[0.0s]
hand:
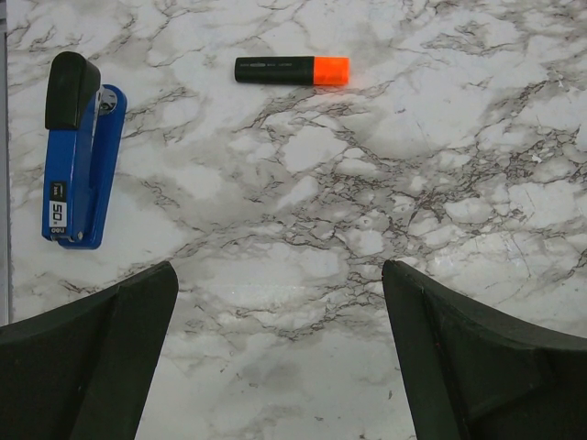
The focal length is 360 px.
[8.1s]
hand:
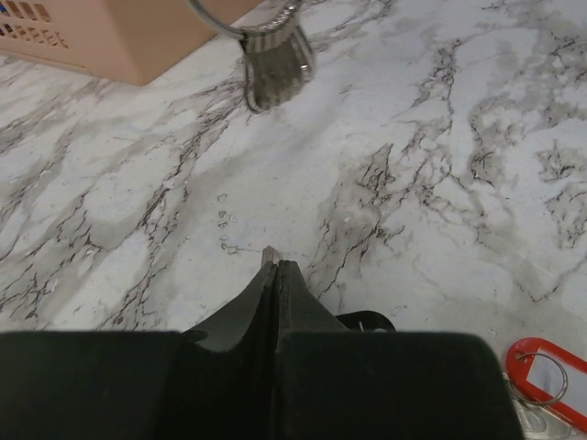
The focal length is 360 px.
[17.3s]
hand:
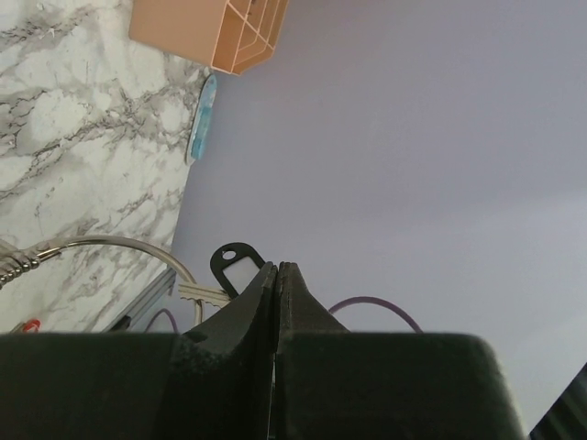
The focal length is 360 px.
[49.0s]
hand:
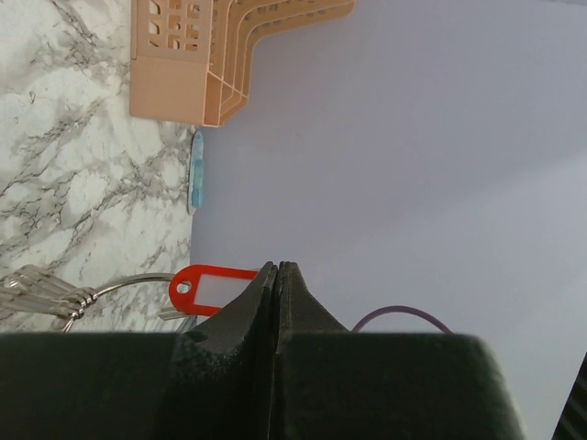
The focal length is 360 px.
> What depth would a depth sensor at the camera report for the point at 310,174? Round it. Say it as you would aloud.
Seventy-six centimetres
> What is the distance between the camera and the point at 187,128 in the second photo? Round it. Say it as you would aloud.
Twenty-four centimetres
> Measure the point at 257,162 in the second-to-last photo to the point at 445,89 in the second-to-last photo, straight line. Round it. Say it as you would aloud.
Thirty-eight centimetres
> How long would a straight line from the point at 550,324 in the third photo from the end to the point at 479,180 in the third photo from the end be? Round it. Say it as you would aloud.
Eight centimetres
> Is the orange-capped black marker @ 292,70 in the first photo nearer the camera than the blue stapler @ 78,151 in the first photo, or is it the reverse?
The blue stapler
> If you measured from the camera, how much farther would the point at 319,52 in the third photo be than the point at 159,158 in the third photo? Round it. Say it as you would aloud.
Twelve centimetres
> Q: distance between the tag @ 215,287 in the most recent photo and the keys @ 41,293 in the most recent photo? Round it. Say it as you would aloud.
Twenty-five centimetres
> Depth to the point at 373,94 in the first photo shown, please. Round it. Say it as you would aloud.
Thirty-three centimetres
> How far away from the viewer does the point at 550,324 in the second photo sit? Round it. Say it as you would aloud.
Thirteen centimetres
